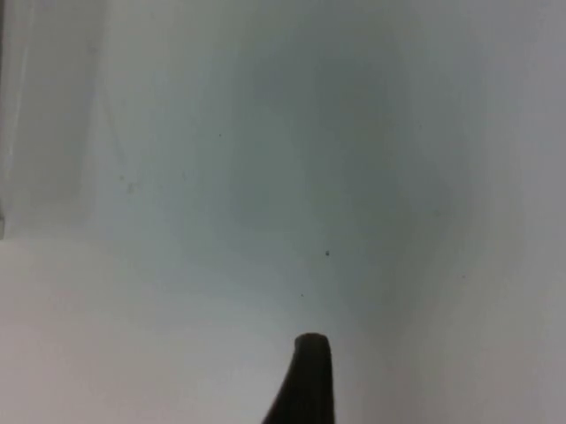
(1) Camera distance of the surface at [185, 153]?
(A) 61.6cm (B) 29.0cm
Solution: (B)
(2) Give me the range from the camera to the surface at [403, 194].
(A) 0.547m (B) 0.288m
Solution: (B)
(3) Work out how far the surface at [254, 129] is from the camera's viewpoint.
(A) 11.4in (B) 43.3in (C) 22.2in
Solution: (A)
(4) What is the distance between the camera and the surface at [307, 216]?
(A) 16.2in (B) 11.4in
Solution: (B)
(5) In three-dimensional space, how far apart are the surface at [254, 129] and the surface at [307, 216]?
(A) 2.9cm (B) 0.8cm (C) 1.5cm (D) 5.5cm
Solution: (D)
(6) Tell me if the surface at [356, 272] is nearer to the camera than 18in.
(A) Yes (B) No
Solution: (A)
